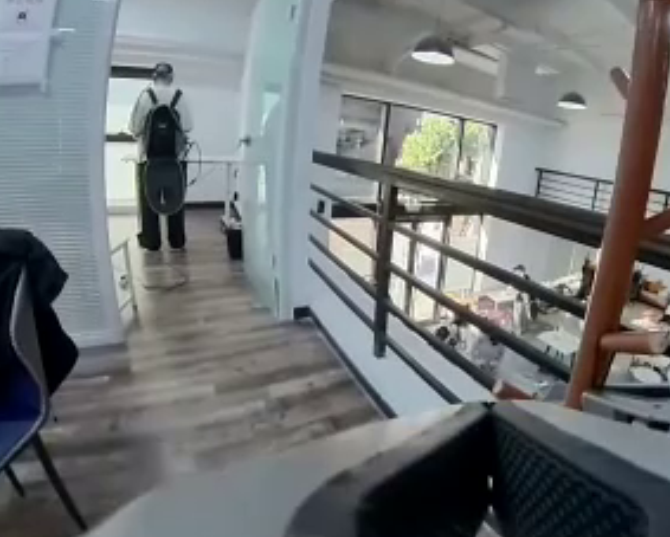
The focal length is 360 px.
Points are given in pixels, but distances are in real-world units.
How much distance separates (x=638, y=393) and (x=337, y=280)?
84.34 inches

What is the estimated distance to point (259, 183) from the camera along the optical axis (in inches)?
94.53

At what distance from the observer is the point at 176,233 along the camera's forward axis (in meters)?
3.458

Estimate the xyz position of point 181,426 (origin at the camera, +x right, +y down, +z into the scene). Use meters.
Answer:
(-0.636, 0.618, 1.459)

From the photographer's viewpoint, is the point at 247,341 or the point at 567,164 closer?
the point at 247,341

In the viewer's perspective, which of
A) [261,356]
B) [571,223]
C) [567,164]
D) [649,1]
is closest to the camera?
[649,1]

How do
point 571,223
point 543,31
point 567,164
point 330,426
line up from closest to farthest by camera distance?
point 571,223
point 330,426
point 543,31
point 567,164

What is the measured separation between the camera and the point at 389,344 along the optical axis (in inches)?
65.14

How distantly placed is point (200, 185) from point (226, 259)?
1.239 meters

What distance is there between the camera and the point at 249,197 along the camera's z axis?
265.9 centimetres

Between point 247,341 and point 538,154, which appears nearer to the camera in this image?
point 247,341

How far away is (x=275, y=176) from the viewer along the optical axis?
6.805 feet

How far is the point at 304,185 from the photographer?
204.1cm

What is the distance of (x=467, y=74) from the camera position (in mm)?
4546

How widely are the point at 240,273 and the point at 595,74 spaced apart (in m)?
5.789

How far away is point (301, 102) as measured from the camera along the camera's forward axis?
1.867 metres

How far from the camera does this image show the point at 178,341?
2.056 meters

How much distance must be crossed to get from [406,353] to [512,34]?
4.681 meters

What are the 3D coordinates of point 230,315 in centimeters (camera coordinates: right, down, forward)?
(-64.8, 29.1, 235.9)

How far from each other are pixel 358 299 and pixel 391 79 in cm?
360.4

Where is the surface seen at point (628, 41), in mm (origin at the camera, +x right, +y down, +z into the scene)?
(3700, -3152, 3104)

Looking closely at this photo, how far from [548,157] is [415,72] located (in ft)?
10.061

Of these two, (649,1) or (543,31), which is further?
(543,31)
